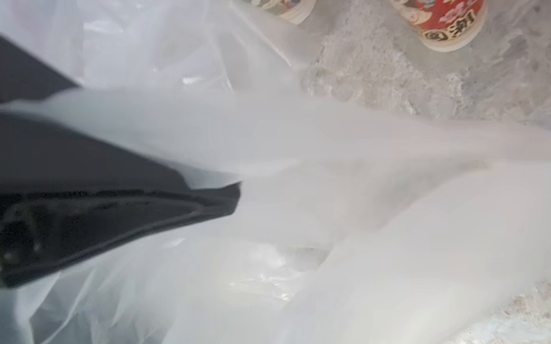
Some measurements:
depth reading for the spot at (x=305, y=33): 40 centimeters
distance camera to the spot at (x=26, y=165): 12 centimeters
camera-to-spot at (x=307, y=9) distance: 40 centimeters
spatial distance the spot at (x=26, y=165) to the spot at (x=506, y=92): 30 centimeters
estimated depth of the spot at (x=313, y=92): 39 centimeters
